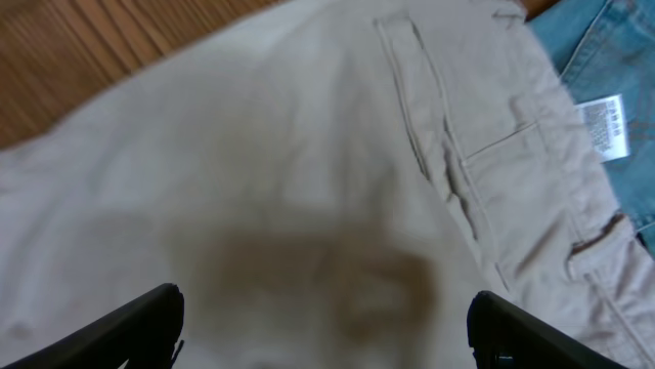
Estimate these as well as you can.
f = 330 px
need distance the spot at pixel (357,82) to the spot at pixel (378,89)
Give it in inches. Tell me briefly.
About 0.4 inches, straight-line.
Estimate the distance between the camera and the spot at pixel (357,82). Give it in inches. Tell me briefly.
Its depth is about 5.7 inches.
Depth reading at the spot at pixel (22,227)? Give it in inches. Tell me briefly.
Its depth is about 5.0 inches.
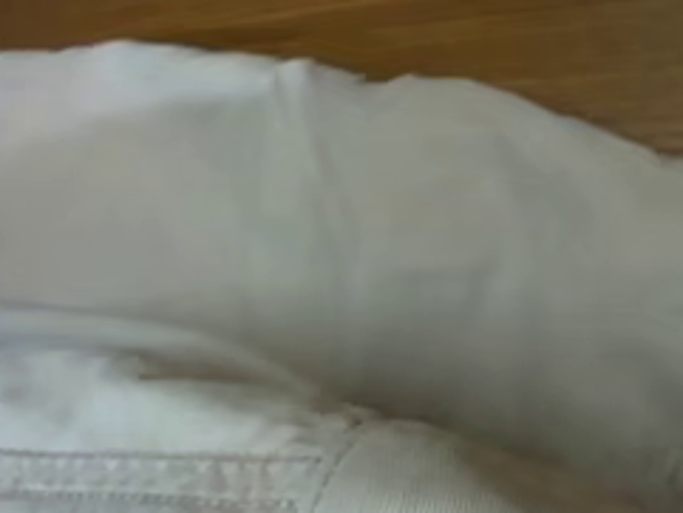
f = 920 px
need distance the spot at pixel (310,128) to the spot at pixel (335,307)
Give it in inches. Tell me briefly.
About 3.2 inches, straight-line.
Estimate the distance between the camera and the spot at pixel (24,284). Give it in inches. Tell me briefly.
Its depth is about 20.1 inches.
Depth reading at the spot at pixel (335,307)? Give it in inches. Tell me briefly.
Its depth is about 15.1 inches.
